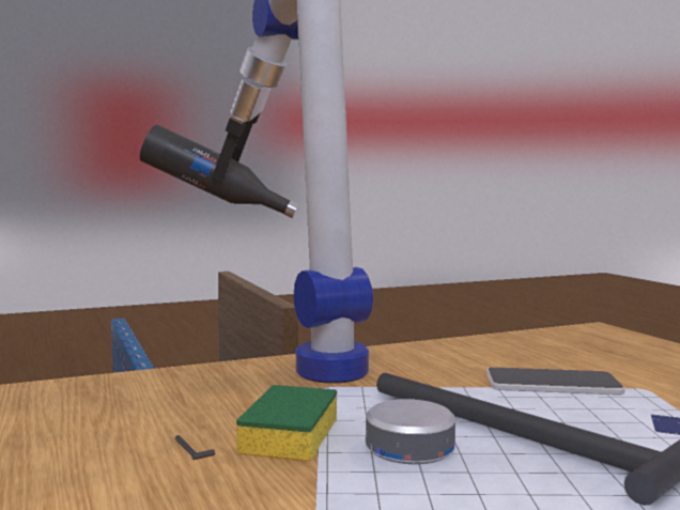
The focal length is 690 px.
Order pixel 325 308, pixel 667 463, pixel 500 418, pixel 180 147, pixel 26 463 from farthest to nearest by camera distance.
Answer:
pixel 180 147 → pixel 325 308 → pixel 500 418 → pixel 26 463 → pixel 667 463

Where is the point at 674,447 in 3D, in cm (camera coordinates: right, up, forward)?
(28.9, -16.7, 60.2)

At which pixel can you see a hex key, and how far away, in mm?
(192, 451), 635 mm

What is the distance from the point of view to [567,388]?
82.9 cm

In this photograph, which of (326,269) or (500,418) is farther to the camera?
(326,269)

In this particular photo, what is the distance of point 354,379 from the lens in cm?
86.8

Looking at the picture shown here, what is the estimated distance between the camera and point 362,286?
34.52 inches

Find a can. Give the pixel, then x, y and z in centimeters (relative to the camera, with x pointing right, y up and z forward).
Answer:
(410, 431), at (6.2, -15.8, 61.7)

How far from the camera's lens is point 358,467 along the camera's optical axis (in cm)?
61.5

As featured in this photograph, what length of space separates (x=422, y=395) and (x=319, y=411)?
0.150 meters

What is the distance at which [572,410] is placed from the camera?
0.772m

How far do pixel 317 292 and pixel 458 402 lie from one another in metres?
0.221

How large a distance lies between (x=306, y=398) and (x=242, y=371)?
232 mm

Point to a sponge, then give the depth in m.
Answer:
(287, 422), 0.631 m

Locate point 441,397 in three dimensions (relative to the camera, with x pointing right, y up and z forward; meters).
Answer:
(0.109, -0.154, 0.748)

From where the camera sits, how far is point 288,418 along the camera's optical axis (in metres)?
0.642

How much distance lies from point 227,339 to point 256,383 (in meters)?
1.556

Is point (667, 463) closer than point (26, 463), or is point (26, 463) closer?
point (667, 463)

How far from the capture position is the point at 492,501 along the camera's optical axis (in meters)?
0.554

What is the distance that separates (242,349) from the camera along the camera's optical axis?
221.0 centimetres
